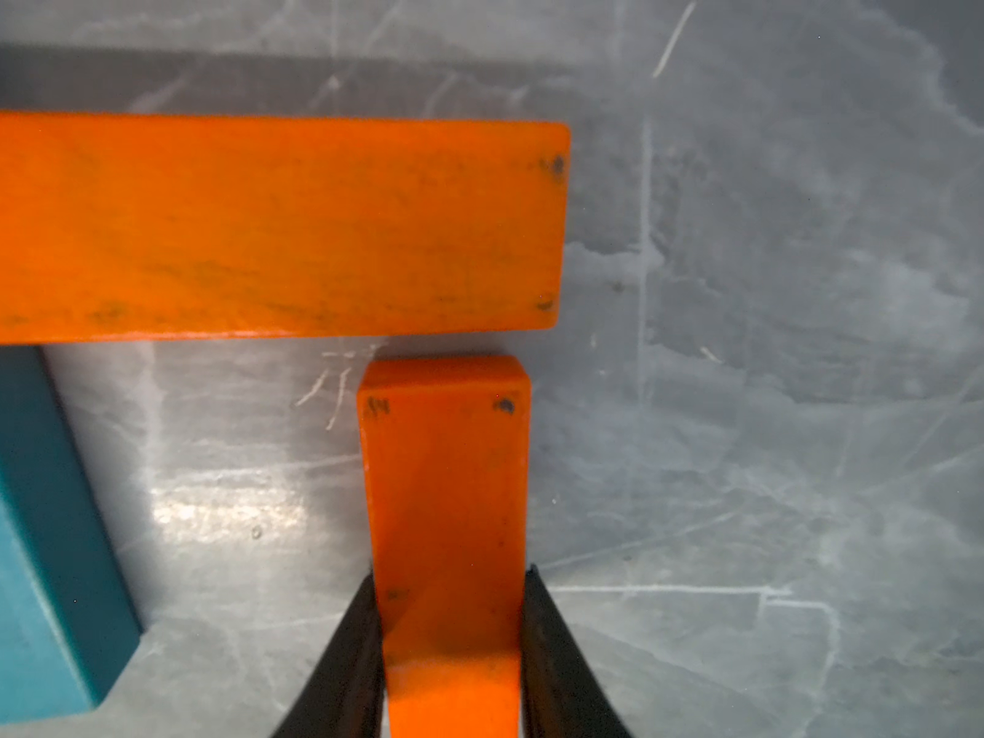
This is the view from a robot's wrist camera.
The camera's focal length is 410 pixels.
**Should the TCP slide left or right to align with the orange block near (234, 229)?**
left

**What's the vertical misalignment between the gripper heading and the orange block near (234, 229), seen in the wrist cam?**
7.7 centimetres up

